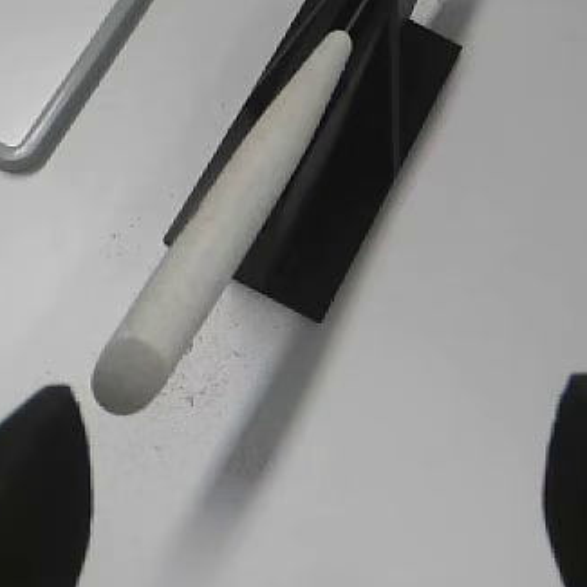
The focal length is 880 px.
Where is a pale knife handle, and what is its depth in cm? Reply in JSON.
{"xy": [156, 333], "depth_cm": 22.5}
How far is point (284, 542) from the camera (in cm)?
35.7
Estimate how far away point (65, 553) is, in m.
0.108
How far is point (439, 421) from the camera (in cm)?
37.9
